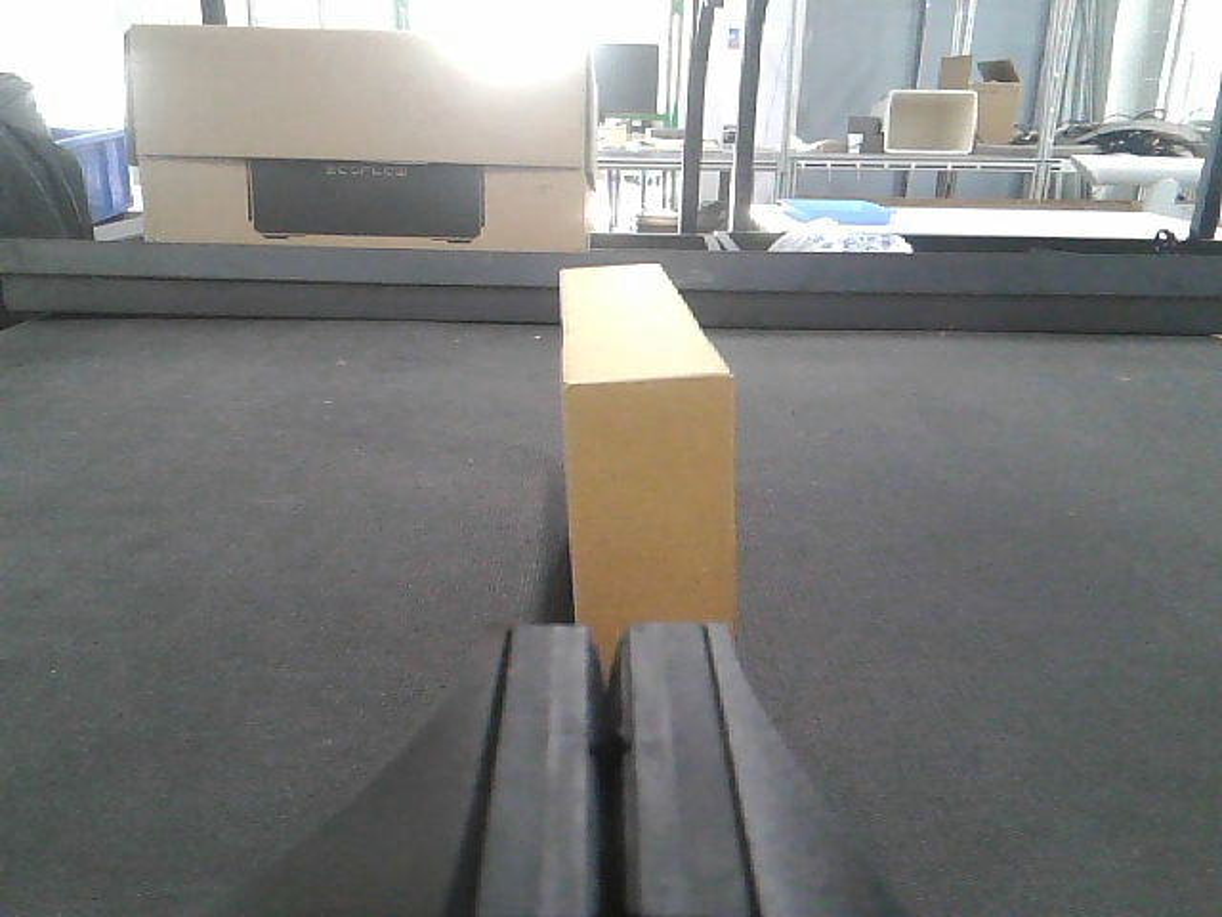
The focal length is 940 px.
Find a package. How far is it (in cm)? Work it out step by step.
Position in the image: (648, 449)
Edge pixels: (567, 466), (736, 456)
Size in pixels = √((736 - 567)² + (466 - 456)²) = 169 px
Actual size ≈ 5.5 cm
Distance = focal length · actual size / size in pixels = 940 · 5.5 / 169 = 30.6 cm
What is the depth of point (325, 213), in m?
1.050
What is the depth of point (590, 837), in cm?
7.7
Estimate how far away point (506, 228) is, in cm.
104.4
